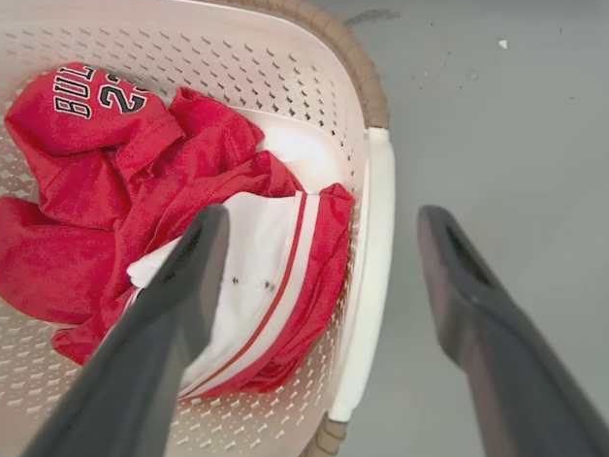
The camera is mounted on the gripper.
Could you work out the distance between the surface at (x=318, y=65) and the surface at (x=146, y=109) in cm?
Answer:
14.2 centimeters
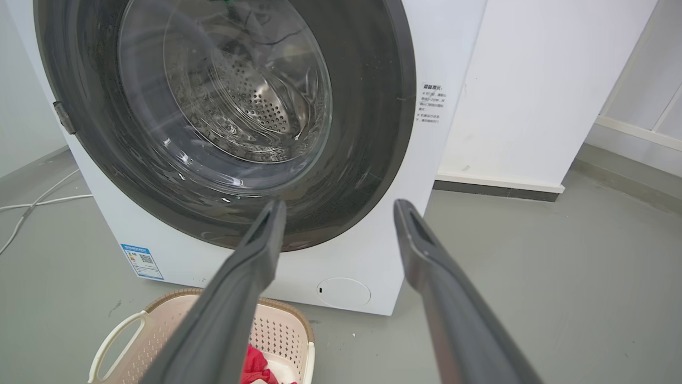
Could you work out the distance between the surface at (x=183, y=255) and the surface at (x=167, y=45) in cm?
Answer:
40.6 centimeters
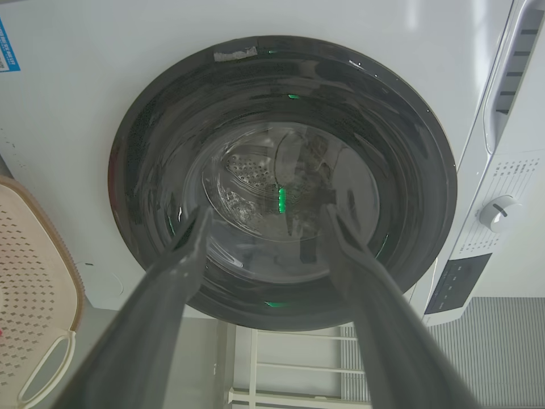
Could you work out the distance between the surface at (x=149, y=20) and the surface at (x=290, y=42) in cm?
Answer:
16.9 centimeters
